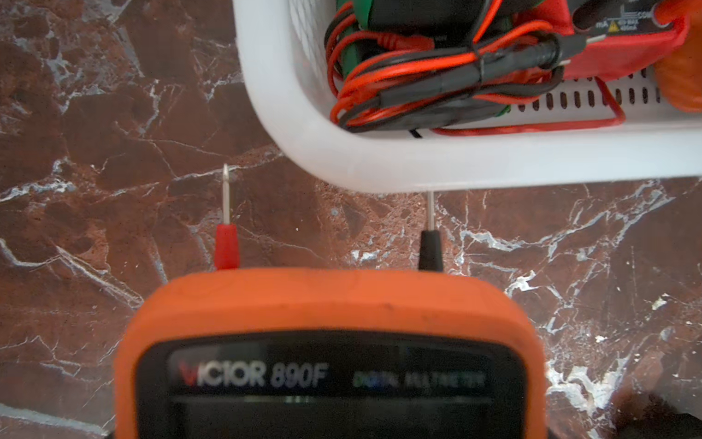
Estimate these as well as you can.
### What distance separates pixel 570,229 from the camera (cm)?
23.1cm

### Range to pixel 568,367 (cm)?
23.8cm

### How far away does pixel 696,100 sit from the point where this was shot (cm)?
19.1cm

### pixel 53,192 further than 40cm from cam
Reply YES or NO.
NO

